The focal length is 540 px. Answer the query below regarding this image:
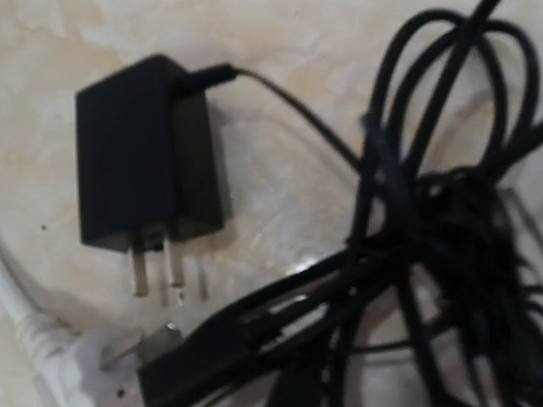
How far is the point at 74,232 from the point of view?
0.173 meters

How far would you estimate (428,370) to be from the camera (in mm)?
125

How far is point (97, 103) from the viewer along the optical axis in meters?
0.152

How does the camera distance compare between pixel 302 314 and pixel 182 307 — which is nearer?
pixel 302 314

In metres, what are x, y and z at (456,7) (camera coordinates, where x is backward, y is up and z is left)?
(-0.169, 0.065, -0.061)

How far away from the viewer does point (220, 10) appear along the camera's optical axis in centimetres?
18.6

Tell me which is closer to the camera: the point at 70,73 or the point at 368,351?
the point at 368,351

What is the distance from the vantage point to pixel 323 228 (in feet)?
0.516

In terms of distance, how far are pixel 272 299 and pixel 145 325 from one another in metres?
0.044

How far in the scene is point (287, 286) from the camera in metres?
0.143

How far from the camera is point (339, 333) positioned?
13.2 centimetres

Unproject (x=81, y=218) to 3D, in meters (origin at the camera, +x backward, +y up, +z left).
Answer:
(-0.145, -0.004, 0.052)

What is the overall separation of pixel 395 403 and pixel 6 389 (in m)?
0.123

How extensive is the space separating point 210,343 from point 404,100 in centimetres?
9.0

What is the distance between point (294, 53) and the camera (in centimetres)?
17.5

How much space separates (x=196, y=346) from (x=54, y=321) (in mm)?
64

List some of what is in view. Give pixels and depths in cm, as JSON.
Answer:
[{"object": "USB connector", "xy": [196, 367], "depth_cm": 11.8}, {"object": "black adapter", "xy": [145, 155], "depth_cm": 14.0}]
